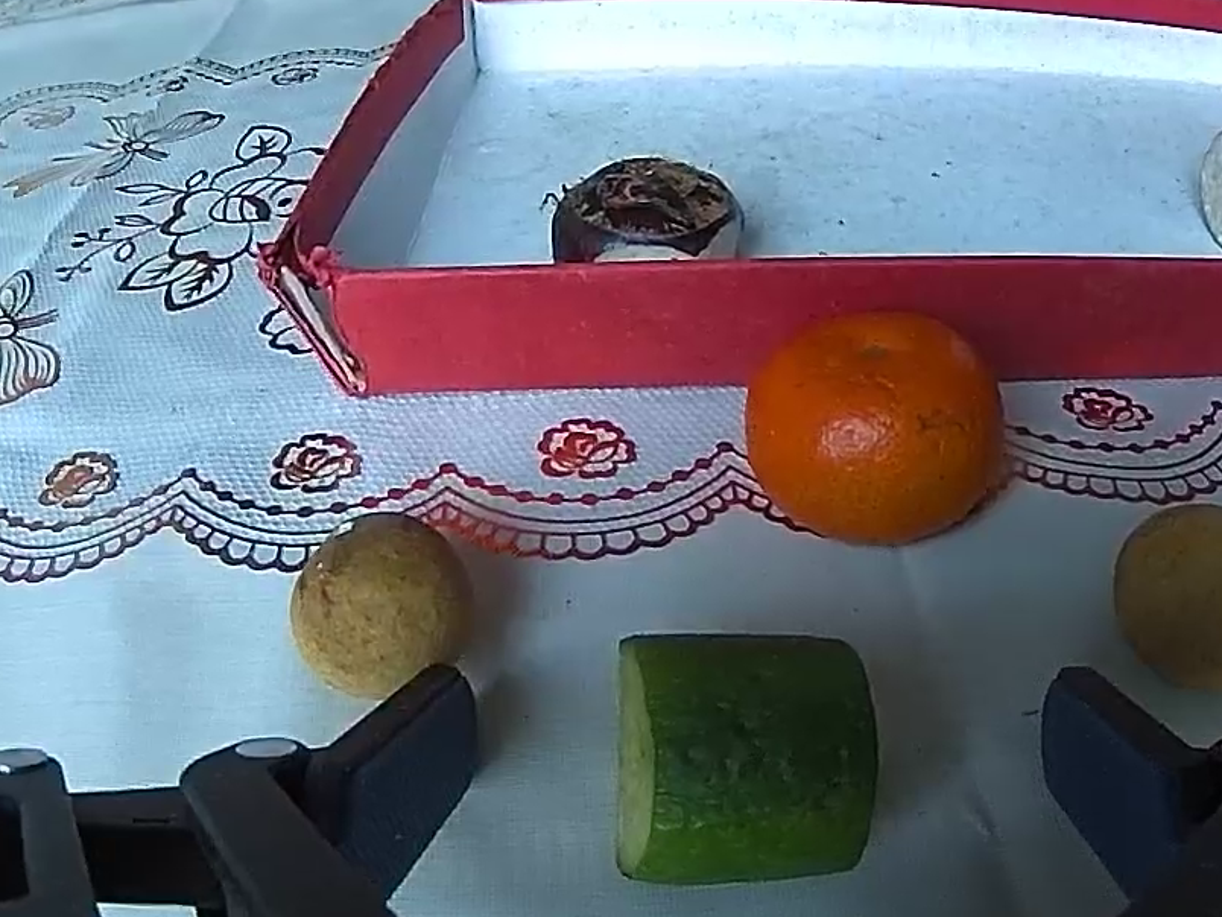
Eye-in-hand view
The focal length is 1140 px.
1. Horizontally speaking, does the large orange at pixel (868, 414) need to move left or right to be in the middle of the image?
[A] right
[B] left
[B] left
2. how far and which way, in camera directions (left/right, up/down, forward/back), is the large orange at pixel (868, 414) from the cut green chunk at pixel (751, 750)?
[A] right: 18 mm, then up: 40 mm, then forward: 52 mm
[B] right: 18 mm, then down: 40 mm, then forward: 52 mm
[A] right: 18 mm, then up: 40 mm, then forward: 52 mm
3. Does the cut green chunk at pixel (751, 750) have a width below 10 mm?
[A] Yes
[B] No
[B] No
